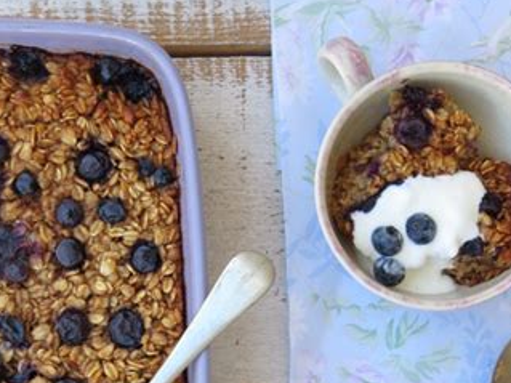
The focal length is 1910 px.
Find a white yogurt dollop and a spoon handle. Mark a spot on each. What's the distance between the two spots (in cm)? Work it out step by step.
White yogurt dollop: pixel (444, 215), depth: about 78.9 cm
Spoon handle: pixel (188, 348), depth: about 77.9 cm
Offset in the image plane: about 11.9 cm
Depth offset = 78.9 - 77.9 = 1.0 cm
Straight-line distance = sqrt(offset in the image plane^2 + depth offset^2) = sqrt(11.9^2 + 1.0^2) = 11.9 cm
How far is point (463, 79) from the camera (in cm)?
80.3
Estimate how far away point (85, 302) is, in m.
0.799
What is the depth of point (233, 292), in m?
0.781
